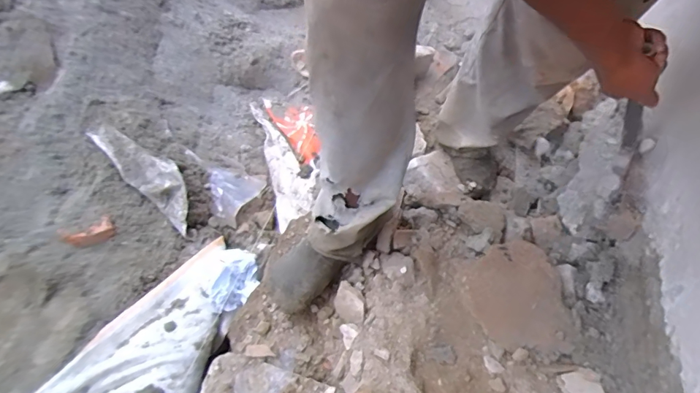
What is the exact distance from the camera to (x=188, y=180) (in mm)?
896

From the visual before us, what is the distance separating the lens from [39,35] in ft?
2.930

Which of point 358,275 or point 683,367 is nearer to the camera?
point 683,367

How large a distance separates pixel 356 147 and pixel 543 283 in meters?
0.374

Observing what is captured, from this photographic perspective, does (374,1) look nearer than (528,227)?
Yes

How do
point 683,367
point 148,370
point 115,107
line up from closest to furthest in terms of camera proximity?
point 683,367
point 148,370
point 115,107

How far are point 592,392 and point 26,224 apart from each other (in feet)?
3.267

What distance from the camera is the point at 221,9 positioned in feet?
3.502

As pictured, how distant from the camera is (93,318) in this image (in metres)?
0.695

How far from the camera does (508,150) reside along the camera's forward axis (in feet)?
3.308

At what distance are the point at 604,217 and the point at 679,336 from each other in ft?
0.855

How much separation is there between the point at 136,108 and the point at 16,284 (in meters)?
0.390

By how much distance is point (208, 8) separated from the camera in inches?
40.96

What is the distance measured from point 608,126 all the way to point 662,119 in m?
0.201

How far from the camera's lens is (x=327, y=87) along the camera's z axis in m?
0.493

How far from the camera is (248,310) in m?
0.699

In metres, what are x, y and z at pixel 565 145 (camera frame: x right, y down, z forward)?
(0.499, -0.119, 1.003)

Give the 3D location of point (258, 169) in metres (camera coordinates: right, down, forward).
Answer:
(-0.205, -0.061, 0.970)

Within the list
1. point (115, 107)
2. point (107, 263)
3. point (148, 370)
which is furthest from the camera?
point (115, 107)

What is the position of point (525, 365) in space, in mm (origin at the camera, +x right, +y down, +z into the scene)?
(261, 251, 645)

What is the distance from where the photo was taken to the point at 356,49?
43.0 cm

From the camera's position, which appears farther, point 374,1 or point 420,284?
point 420,284

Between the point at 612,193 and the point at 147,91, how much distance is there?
0.936m
